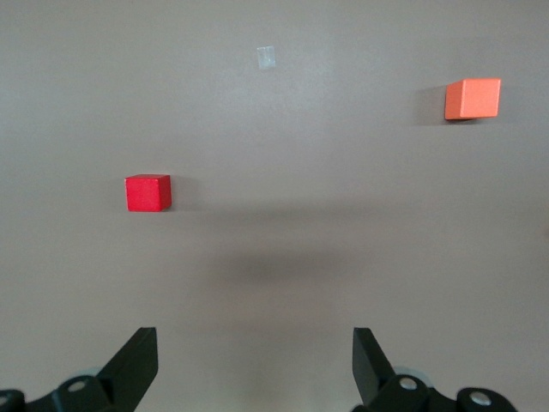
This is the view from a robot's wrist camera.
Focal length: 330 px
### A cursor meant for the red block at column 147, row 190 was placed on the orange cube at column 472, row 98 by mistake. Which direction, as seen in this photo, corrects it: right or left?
left

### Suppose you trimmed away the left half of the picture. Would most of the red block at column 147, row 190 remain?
no

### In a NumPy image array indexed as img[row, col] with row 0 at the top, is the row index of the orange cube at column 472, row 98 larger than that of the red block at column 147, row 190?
no

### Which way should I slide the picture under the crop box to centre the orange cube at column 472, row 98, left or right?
left

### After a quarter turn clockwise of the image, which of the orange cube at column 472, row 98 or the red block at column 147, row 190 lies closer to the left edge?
the red block

